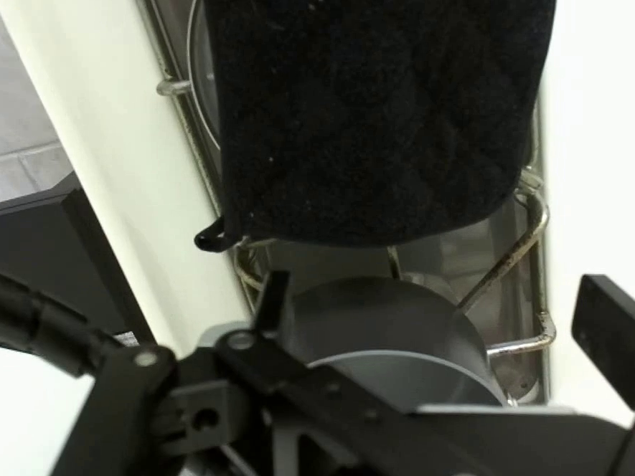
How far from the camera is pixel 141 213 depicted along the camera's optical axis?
1.190ft

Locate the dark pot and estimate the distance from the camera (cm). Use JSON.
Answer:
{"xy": [373, 312], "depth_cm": 30.1}

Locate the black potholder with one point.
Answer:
(376,111)

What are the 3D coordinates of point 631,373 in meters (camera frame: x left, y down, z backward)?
(-0.078, 0.033, -0.128)

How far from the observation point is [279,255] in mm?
378

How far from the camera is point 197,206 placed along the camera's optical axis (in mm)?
361

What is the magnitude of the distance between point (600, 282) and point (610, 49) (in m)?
0.224

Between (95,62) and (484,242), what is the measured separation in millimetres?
287

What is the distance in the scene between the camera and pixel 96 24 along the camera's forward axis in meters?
0.313

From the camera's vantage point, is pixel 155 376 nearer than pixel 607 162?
Yes

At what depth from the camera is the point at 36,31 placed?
311mm

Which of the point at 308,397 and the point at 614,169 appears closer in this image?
the point at 308,397

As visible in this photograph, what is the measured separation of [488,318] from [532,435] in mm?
334

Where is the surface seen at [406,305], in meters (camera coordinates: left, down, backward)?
(-0.053, 0.040, -0.313)

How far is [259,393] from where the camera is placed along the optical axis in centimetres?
9.9

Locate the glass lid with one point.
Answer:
(204, 79)

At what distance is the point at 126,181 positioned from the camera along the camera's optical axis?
1.158 feet

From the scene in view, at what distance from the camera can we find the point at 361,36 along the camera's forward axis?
9.67 inches

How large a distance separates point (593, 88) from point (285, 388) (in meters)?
0.310

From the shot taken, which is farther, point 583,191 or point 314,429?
point 583,191
